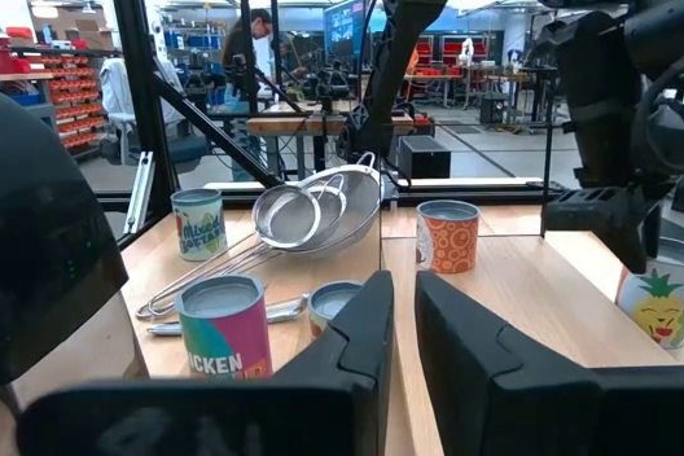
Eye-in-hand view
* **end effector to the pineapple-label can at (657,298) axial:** 9 inches.
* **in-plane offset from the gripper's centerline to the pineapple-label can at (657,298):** 10 inches to the right / 5 inches down.
